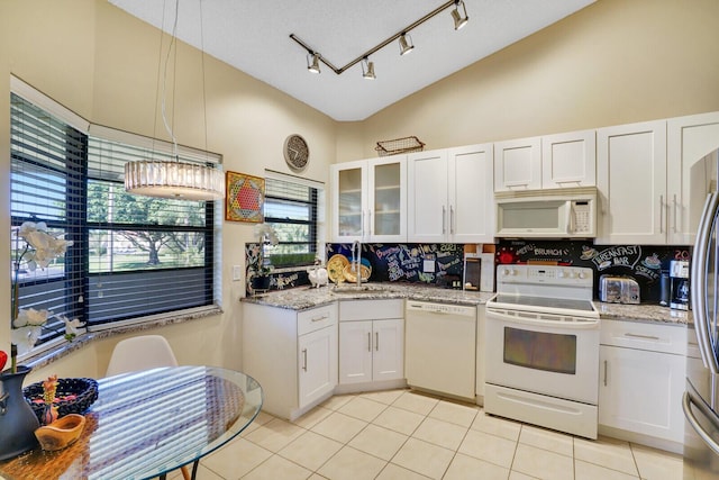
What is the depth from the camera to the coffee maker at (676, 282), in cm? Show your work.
Edges: (675, 259), (674, 309)
True size parallel to the image plane ≈ 35.3 cm
Size in the image = sqrt((675 - 674)^2 + (309 - 259)^2) = 50 px
Focal length ≈ 330 px
Distance from the camera = focal length * true size / size in the image = 330 * 35.3 / 50 = 233.0 cm
